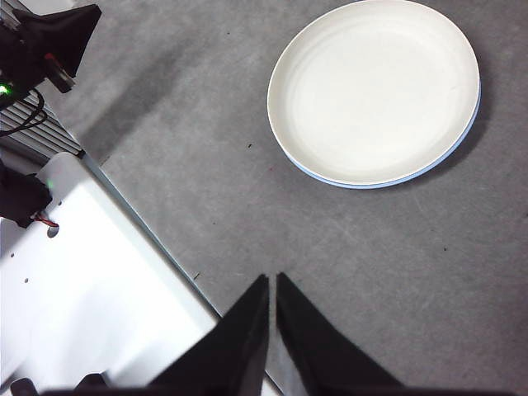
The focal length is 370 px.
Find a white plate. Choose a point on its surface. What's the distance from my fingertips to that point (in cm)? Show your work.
Where the fingertips would meet: at (273, 286), depth ≈ 12.3 cm
White plate: at (375, 90), depth ≈ 39.3 cm
Forward = object depth - fingertip depth = 39.3 - 12.3 = 27.0 cm
Right of the fingertips ≈ 11.0 cm
Down from the fingertips ≈ -14.2 cm
Straight-line distance = √(forward² + right² + down²) = √(27.0² + 11.0² + (-14.2)²) = 32.4 cm
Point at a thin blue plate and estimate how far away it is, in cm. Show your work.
Pixel: (472, 111)
Opposite edges: (267, 94), (480, 94)
Span in pixels = 480 - 267 = 213 px
True span ≈ 20.6 cm
Depth = focal length · true span / span in pixels = 370 · 20.6 / 213 = 35.8 cm
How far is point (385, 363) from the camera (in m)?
0.309
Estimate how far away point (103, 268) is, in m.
0.436
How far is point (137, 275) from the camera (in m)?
0.417
